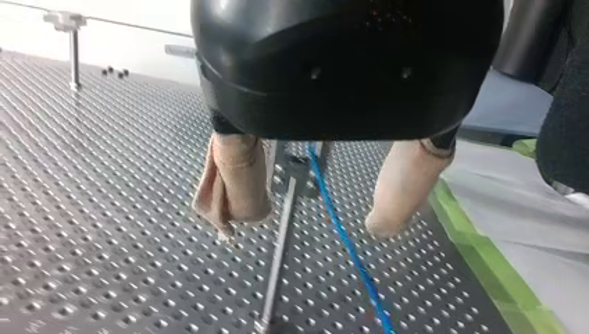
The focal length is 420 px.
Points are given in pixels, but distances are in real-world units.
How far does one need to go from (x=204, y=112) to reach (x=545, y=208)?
555mm

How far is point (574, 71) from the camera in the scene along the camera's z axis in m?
0.77

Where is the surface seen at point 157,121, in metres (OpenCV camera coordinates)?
(-0.207, -0.085, 0.617)

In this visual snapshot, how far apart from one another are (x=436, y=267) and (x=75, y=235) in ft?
1.04

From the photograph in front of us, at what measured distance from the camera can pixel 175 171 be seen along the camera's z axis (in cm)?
47.9

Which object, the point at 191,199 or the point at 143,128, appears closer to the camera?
the point at 191,199

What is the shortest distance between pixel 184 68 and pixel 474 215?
929 mm

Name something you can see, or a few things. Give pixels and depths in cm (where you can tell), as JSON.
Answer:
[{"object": "blue cable", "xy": [347, 247]}, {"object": "thin metal post", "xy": [279, 253], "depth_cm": 26.5}]

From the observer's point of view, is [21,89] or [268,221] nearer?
[268,221]

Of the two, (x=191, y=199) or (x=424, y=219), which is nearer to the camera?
(x=191, y=199)

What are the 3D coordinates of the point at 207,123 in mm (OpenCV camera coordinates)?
(-143, -89, 656)

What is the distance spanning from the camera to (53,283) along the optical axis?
0.29m

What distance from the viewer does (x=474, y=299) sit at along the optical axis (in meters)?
0.36

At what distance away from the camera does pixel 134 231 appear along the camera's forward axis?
1.183 feet

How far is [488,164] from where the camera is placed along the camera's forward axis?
761 millimetres

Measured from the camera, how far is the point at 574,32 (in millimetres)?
1124

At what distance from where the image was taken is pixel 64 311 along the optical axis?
270 millimetres

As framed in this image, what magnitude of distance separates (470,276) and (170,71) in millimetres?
1017
